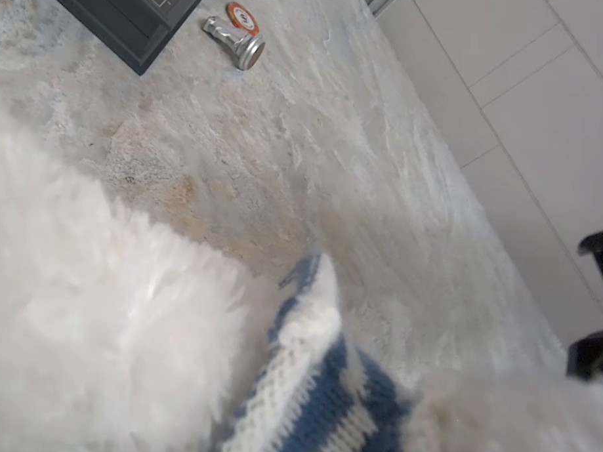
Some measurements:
[request] Quick check: how far is the spot at (306, 385) from the spot at (319, 77)?
Options: 171cm | 48cm | 91cm | 26cm
[reply] 48cm
[request] What distance separates the spot at (429, 101) from the camera?
Options: 317cm | 204cm | 84cm | 131cm
[reply] 84cm
[request] the depth at the spot at (225, 180)?
Options: 31cm | 8cm | 16cm | 4cm
[reply] 31cm
[request] The spot at (331, 309) or the spot at (319, 131), which one's closer?
Options: the spot at (319, 131) | the spot at (331, 309)
[reply] the spot at (331, 309)
[request] What's the range from the camera to the spot at (306, 385)?
Options: 47cm | 8cm | 15cm | 26cm
[reply] 8cm
[request] Depth to the spot at (319, 77), please.
Options: 5cm | 24cm | 53cm | 11cm
[reply] 53cm
[request] What's the depth to the spot at (361, 27)?
Options: 41cm | 23cm | 13cm | 74cm
[reply] 74cm
